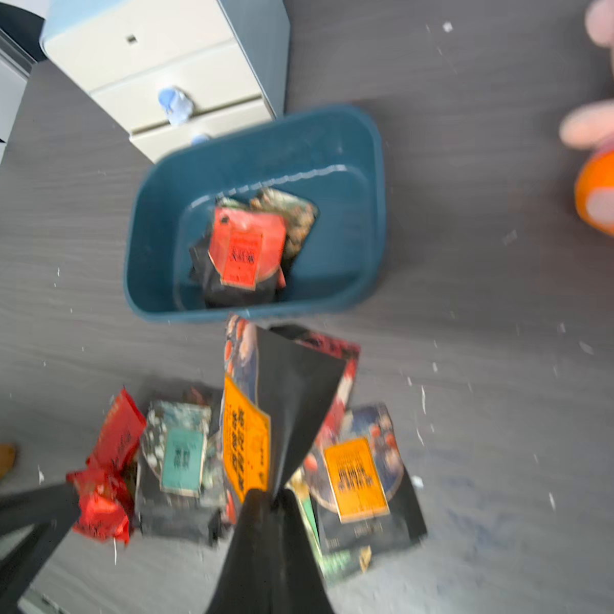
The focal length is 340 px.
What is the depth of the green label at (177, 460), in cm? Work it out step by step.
Actual size ≈ 3.7 cm
Edges: (163, 459), (203, 463)
Size in pixels = sqrt((203 - 163)^2 + (463 - 459)^2) = 40 px
Distance = focal length * actual size / size in pixels = 340 * 3.7 / 40 = 31.4 cm
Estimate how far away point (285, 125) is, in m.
0.299
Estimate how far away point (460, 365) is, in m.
0.261
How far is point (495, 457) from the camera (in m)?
0.240
